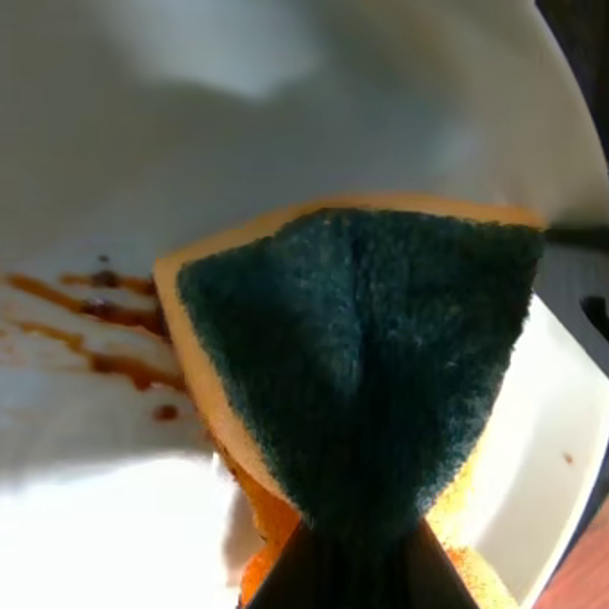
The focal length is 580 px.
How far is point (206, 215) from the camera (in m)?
0.093
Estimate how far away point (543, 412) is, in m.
0.136
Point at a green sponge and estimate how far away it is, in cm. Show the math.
Location: (359, 312)
Edge pixels: (243, 423), (527, 304)
Size in pixels = sqrt((527 - 243)^2 + (423 - 304)^2) = 308 px
Physical size: about 4.0 cm
Depth = focal length * physical size / size in pixels = 580 * 4.0 / 308 = 7.5 cm
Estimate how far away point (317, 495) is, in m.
0.073
